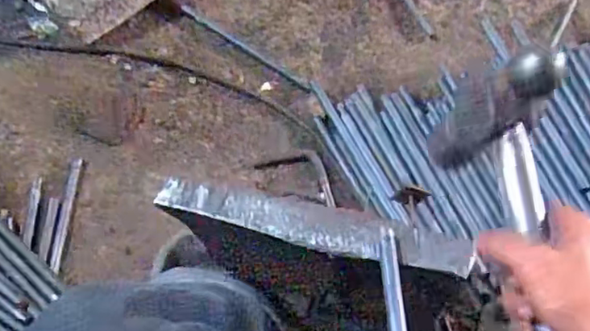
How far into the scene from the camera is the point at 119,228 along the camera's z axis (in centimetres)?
90.6

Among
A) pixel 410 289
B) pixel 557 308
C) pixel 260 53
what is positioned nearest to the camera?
pixel 557 308

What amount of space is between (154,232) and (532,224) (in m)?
0.654

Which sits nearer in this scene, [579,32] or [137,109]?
[137,109]

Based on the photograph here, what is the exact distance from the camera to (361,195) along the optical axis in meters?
0.950

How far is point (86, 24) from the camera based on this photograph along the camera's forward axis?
3.466 ft

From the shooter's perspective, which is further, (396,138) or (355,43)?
(355,43)

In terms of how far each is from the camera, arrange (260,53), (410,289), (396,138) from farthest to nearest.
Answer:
(260,53)
(396,138)
(410,289)

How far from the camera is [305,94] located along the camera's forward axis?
1.057 meters

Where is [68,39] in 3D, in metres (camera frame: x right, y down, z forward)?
(-0.401, -0.222, 1.064)

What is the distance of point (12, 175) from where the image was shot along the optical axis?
0.959 metres

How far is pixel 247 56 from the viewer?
1.093m

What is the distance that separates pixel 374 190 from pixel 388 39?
33.6cm

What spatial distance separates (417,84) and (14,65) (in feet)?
2.334

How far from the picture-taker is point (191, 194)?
58.8 cm

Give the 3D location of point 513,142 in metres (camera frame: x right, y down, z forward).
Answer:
(0.152, -0.016, 0.414)

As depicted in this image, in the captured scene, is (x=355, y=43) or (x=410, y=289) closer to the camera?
(x=410, y=289)

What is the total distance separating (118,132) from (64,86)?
13.4 cm

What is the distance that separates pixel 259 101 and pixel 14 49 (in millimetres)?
449

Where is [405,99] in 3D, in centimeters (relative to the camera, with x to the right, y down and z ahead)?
(19.2, -11.5, 103.8)

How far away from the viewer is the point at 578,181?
902mm

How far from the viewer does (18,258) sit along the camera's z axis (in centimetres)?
87.4

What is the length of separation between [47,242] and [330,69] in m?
0.557
